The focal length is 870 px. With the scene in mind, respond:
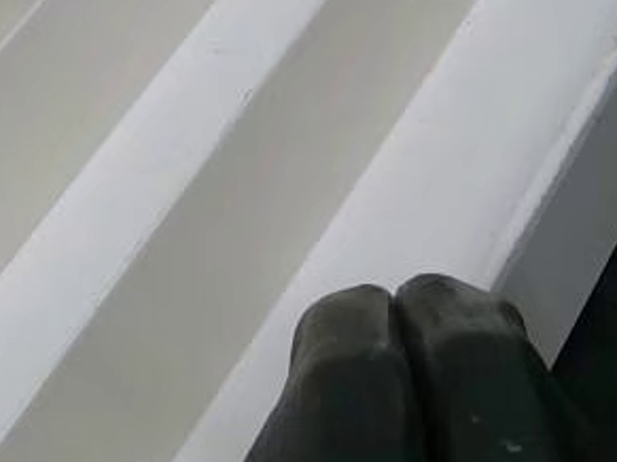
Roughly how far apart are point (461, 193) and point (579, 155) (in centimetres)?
1.9

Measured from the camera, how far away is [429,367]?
0.07 metres

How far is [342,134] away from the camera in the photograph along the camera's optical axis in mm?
132

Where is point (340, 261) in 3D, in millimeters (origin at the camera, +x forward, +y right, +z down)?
(125, 5, 4)

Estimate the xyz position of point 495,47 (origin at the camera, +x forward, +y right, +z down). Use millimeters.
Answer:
(138, 30, -29)

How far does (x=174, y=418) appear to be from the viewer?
0.394ft

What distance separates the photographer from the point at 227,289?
12.2 centimetres

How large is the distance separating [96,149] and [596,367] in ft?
0.36

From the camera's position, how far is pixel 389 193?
5.13 inches

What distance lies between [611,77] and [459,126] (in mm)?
28

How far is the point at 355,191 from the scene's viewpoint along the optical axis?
134 mm

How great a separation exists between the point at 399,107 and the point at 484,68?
0.048 feet

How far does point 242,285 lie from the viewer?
12.3 centimetres

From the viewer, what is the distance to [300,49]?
135 millimetres

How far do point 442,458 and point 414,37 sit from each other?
92 millimetres

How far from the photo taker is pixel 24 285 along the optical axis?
6.50 inches

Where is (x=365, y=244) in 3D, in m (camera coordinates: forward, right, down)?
(0.125, 0.008, 0.002)
